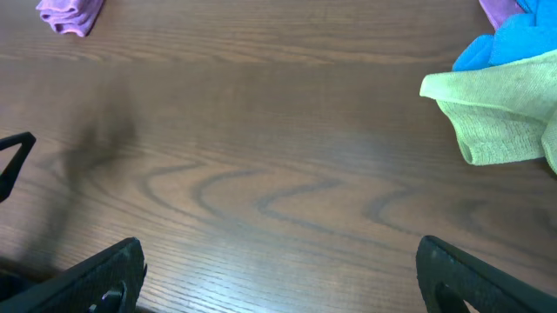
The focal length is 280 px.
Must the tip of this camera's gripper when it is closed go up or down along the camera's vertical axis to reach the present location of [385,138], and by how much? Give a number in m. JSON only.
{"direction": "up", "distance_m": 0.056}

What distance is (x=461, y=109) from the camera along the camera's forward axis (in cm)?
34.4

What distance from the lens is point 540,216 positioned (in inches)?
11.72

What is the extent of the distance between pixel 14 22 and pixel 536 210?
1032 millimetres

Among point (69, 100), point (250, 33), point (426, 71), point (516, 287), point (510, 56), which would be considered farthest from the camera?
point (69, 100)

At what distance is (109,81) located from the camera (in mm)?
518

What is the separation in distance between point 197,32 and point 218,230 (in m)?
0.36

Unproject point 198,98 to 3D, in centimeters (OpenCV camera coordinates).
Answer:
(-12.5, -9.2, 45.7)

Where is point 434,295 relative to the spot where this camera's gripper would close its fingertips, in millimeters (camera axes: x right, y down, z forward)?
(48, 8, -10)

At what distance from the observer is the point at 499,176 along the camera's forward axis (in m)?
0.32

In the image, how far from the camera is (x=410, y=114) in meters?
0.37

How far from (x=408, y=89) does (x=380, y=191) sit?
14.9cm

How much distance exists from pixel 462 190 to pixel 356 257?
14.5cm

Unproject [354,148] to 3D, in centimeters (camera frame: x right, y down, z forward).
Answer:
(10.3, -0.9, 37.0)

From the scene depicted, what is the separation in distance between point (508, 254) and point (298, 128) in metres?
0.28

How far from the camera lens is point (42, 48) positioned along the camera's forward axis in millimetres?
601

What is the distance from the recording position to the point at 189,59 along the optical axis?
492 millimetres

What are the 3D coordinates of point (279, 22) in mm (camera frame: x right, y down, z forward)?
(7, -224, 474)

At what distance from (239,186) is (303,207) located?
92mm

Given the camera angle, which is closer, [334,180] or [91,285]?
[91,285]

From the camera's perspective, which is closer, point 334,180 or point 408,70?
point 334,180

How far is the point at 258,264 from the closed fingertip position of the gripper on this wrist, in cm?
27.3

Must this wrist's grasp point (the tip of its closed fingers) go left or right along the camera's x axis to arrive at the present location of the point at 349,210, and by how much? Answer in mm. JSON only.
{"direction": "right", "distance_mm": 90}

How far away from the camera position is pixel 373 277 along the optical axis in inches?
12.34

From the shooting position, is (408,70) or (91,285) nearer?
(91,285)

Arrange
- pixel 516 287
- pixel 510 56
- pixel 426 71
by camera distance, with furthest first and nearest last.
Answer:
pixel 426 71, pixel 510 56, pixel 516 287

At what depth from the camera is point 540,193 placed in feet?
1.00
